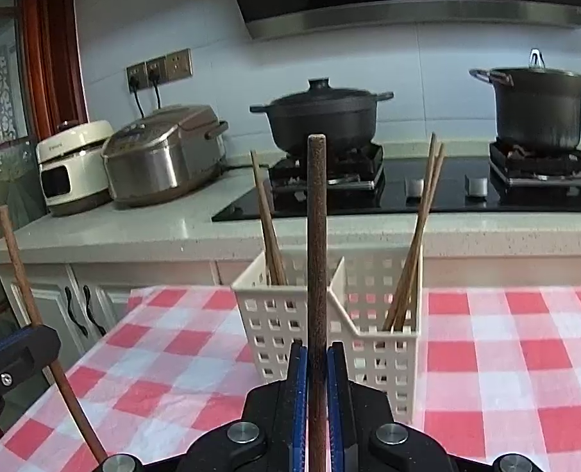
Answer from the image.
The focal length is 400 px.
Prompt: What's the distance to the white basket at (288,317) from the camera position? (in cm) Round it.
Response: About 31cm.

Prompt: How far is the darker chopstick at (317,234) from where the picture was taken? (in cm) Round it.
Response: It's roughly 12cm from the lens.

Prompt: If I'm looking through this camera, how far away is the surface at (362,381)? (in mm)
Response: The camera is 315mm from the surface at (362,381).

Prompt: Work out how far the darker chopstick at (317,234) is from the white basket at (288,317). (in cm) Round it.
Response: It's about 21cm.

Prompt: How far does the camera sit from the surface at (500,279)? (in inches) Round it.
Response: Around 20in.

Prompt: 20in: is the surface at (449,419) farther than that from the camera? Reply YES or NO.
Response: NO

